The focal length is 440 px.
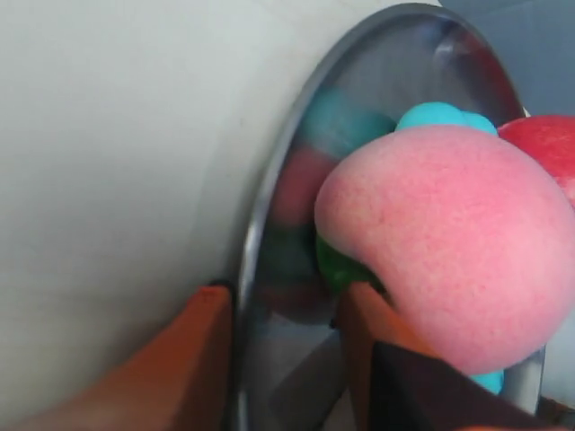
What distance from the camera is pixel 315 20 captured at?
0.504 ft

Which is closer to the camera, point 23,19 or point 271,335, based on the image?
point 23,19

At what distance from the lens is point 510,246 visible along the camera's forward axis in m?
0.110

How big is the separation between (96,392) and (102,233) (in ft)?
0.137

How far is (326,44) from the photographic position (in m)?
0.158

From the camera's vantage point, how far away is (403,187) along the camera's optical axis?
121mm

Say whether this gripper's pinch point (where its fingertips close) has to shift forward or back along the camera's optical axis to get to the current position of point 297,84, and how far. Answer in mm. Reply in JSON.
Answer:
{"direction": "forward", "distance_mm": 27}

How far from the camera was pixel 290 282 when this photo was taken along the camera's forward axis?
0.133m

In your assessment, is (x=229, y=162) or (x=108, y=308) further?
(x=229, y=162)

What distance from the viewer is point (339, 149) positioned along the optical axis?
154 mm

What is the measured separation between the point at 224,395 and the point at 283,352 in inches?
0.99

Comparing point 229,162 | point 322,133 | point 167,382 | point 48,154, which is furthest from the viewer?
point 322,133

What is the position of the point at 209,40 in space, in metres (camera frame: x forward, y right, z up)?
(0.122, -0.021, 0.042)

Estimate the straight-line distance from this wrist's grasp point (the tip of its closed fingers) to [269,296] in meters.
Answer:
0.010

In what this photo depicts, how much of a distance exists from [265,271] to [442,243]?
4.8 cm

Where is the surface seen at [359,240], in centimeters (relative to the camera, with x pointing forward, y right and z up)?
(12.1, 2.0, -1.2)

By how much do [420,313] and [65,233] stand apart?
0.085 metres

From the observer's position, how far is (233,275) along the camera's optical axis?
127 millimetres

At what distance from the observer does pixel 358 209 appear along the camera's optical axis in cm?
12.3

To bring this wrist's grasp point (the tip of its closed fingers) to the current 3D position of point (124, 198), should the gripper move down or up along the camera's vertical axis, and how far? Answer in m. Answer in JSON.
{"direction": "up", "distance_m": 0.031}

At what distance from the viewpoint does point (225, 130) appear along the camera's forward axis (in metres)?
0.125

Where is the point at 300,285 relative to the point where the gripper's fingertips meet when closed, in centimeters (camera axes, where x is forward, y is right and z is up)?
(1.7, 0.3, 0.4)

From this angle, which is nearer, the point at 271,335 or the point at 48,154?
the point at 48,154

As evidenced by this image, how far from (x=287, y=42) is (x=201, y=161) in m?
0.053

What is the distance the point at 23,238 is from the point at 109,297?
0.074 ft

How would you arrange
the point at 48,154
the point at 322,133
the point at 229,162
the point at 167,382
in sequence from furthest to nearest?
the point at 322,133 → the point at 229,162 → the point at 48,154 → the point at 167,382

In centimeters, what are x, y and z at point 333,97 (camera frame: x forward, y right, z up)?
(15.1, 1.6, 3.4)
